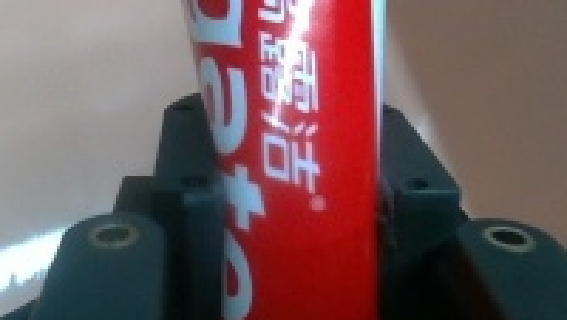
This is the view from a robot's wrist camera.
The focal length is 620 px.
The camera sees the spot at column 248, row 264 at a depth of 83 millimetres.
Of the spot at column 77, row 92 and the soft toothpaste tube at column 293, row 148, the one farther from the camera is the spot at column 77, row 92.
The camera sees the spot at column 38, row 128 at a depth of 171 millimetres.
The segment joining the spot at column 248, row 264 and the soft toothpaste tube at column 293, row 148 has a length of 17 millimetres.
